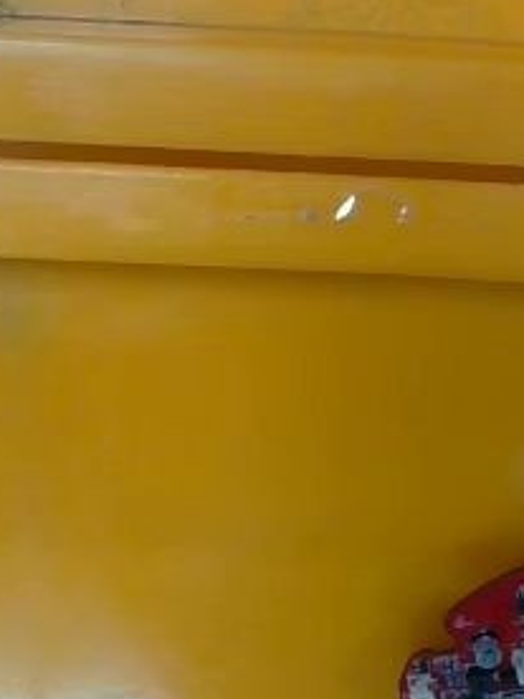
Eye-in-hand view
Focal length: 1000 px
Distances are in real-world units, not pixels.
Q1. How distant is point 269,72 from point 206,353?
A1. Roughly 8.8 centimeters

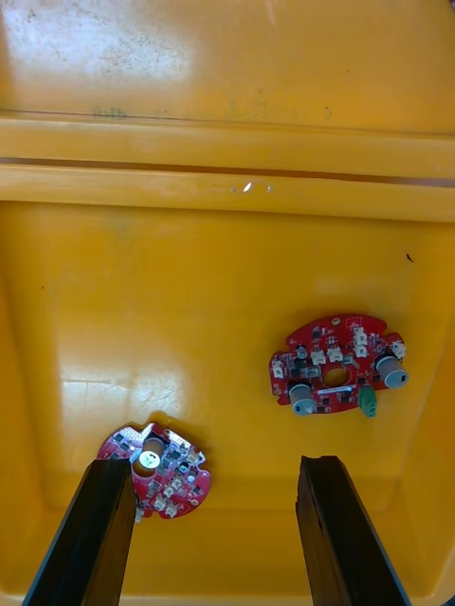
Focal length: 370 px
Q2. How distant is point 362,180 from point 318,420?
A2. Roughly 19.7 centimeters

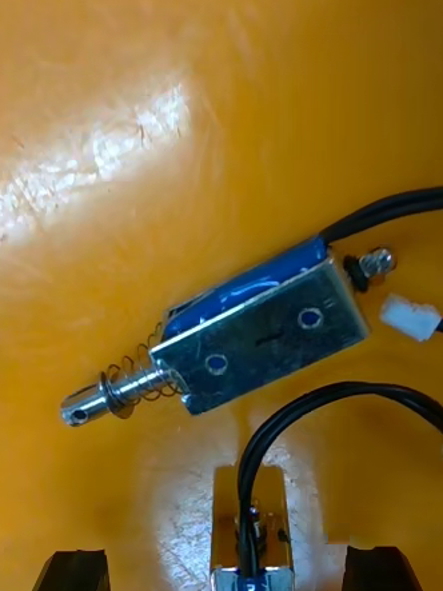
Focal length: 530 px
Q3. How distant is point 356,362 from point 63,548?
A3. Roughly 7.3 centimeters

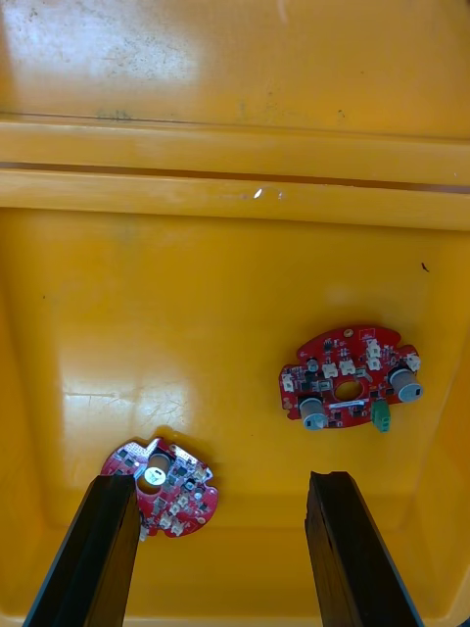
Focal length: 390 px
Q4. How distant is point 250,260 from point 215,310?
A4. Roughly 3.9 centimeters

